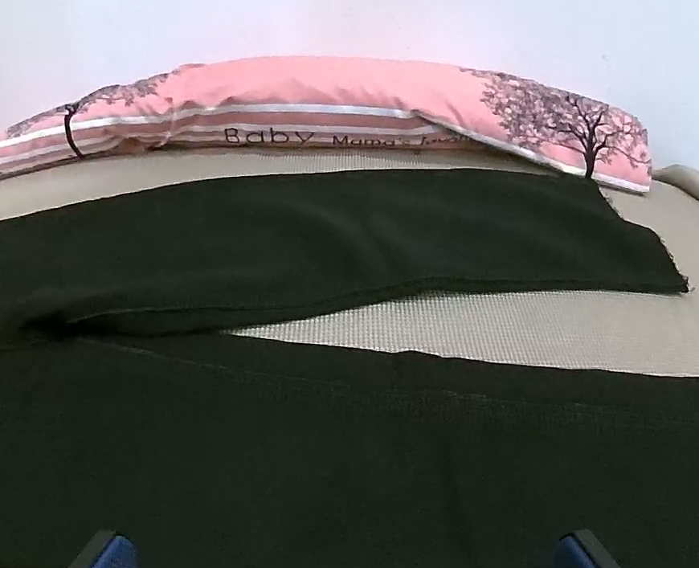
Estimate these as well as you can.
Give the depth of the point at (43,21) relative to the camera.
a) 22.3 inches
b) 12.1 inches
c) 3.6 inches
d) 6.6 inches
a) 22.3 inches
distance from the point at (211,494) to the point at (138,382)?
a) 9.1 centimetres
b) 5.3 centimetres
a) 9.1 centimetres
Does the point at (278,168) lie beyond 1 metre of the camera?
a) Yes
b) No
b) No
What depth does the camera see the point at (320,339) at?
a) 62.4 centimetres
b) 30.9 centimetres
b) 30.9 centimetres
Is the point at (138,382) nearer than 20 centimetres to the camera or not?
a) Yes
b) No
b) No
